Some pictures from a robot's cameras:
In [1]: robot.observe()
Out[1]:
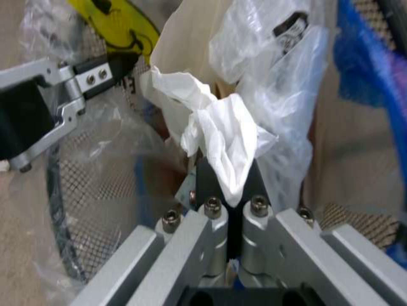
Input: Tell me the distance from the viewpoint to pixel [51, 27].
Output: About 15.7 cm from the camera.
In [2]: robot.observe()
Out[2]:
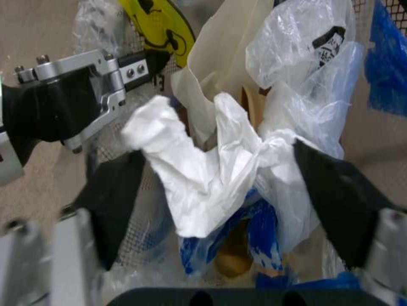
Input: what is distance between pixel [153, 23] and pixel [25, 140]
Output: 12.8 cm
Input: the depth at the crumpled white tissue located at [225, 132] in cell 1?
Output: Maybe 12.3 cm.
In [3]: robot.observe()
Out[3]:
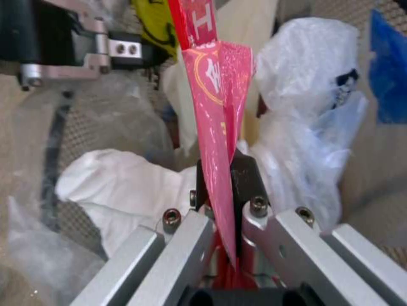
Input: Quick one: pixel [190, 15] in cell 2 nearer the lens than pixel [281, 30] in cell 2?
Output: no
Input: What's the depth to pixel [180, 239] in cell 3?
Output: Roughly 7.3 cm.
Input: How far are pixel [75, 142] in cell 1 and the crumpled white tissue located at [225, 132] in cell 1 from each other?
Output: Roughly 13.8 cm in a straight line.
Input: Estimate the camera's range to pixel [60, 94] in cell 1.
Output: I'd estimate 15.7 cm.
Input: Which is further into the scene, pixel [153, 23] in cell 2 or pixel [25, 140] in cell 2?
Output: The more distant is pixel [153, 23] in cell 2.
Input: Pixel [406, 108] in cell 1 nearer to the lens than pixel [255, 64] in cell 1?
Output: yes
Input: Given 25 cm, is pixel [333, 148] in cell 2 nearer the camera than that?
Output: yes
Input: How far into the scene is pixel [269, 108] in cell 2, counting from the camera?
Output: Depth: 16.8 cm.
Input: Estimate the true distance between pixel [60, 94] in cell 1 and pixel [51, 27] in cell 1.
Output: I get 3.9 cm.
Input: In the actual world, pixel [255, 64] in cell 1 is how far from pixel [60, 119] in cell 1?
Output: About 14.9 cm.
